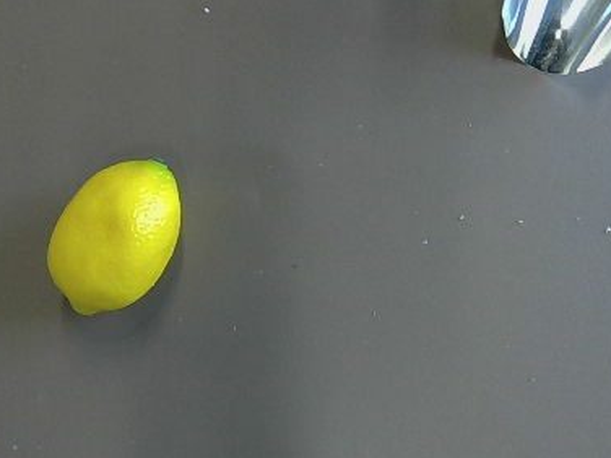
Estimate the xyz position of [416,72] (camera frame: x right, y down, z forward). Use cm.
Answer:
(6.8, -9.6, 45.4)

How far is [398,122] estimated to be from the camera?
1.486ft

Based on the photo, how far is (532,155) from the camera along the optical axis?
0.45 m

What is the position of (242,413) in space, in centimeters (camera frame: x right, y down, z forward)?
(-3.6, 10.7, 45.0)

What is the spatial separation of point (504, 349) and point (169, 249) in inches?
7.98

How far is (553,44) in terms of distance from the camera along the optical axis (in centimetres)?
43.5

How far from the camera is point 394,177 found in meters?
0.45

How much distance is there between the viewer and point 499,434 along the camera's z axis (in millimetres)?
440

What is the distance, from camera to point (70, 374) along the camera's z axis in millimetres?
457

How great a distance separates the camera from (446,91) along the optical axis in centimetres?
45.2

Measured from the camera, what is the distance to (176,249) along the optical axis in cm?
45.7

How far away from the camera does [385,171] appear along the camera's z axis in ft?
1.48

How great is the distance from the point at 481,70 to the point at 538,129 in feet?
0.16

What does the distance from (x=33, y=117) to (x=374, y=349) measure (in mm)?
251

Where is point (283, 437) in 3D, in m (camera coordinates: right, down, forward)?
(-0.012, 0.121, 0.448)

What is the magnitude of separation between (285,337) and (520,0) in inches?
9.57

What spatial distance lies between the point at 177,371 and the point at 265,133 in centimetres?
15.0

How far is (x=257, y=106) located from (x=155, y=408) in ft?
0.62
